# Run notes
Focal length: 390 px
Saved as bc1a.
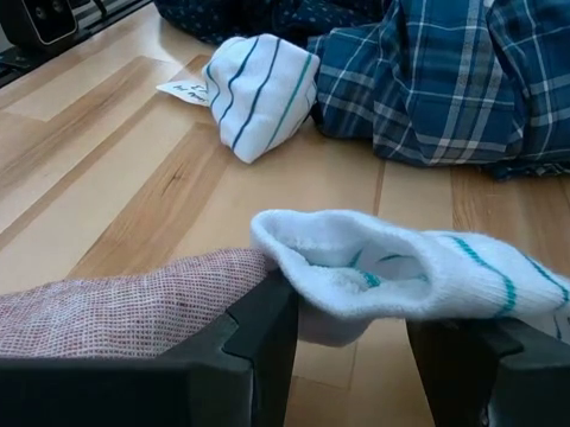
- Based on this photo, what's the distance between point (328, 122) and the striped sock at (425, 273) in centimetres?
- 20 cm.
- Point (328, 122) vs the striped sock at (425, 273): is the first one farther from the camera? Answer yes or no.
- Yes.
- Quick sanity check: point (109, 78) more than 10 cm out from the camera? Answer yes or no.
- Yes.
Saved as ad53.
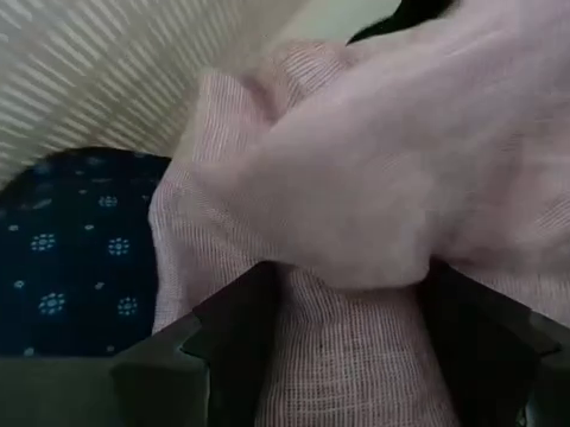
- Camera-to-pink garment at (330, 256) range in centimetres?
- 10 cm.
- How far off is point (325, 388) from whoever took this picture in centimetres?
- 9 cm.
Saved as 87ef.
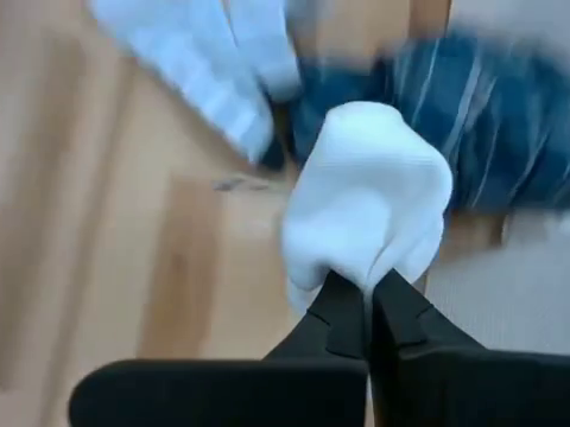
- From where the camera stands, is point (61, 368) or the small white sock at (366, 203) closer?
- The small white sock at (366, 203).
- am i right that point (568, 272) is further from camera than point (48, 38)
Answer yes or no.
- No.
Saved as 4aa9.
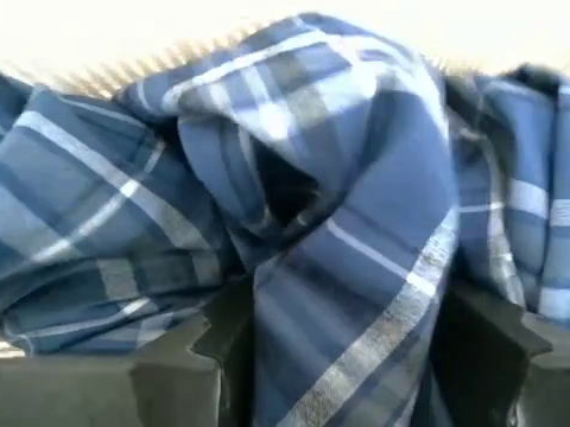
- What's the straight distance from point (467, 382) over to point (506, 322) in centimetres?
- 2 cm.
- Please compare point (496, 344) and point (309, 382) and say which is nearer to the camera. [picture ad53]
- Point (496, 344).
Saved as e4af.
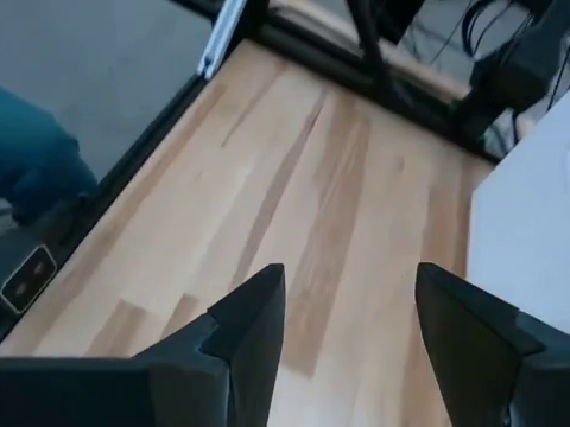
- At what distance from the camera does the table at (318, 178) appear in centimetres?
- 46 cm.
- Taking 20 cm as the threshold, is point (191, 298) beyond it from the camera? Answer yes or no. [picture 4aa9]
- No.
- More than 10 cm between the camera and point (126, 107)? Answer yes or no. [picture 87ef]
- Yes.
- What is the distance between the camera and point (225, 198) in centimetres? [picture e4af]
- 41 cm.
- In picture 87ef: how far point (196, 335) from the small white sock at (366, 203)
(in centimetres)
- 19 cm.
